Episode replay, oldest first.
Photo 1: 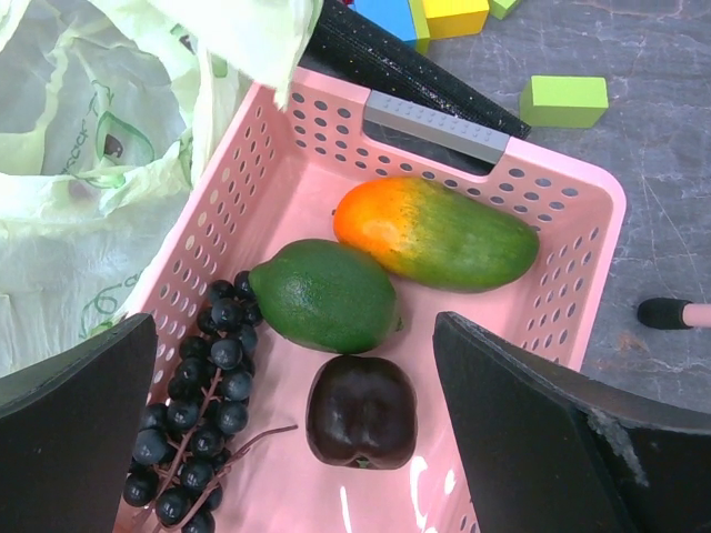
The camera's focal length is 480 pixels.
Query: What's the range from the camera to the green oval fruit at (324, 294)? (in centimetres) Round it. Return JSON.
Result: {"result_cm": 26}
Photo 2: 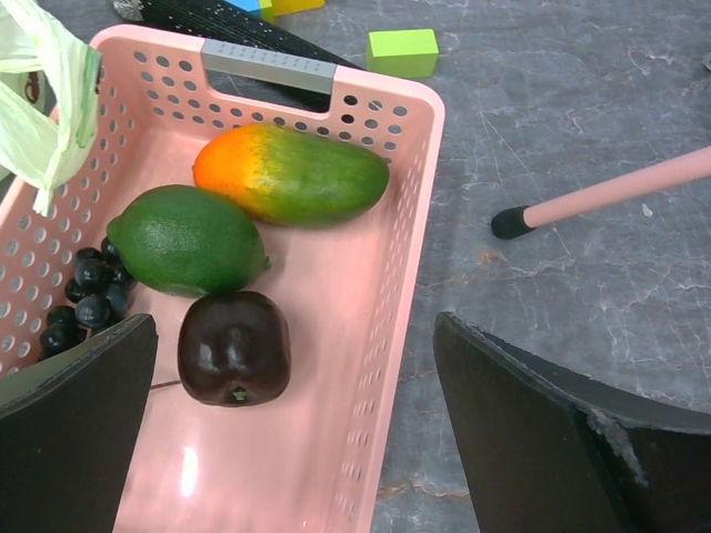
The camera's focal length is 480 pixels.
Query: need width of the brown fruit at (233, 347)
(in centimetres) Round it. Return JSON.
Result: {"result_cm": 6}
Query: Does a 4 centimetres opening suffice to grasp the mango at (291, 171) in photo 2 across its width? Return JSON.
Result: {"result": false}
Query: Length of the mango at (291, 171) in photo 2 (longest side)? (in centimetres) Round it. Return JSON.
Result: {"result_cm": 12}
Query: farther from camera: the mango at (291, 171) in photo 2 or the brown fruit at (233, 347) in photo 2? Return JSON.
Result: {"result": "mango"}
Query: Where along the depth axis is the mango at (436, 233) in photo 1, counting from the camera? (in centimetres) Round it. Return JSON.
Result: {"result_cm": 27}
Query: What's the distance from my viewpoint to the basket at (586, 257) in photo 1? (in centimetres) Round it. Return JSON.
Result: {"result_cm": 25}
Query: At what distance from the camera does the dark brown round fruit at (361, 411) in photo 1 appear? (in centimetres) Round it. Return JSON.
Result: {"result_cm": 25}
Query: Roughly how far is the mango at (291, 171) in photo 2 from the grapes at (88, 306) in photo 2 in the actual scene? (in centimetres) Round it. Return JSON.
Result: {"result_cm": 14}
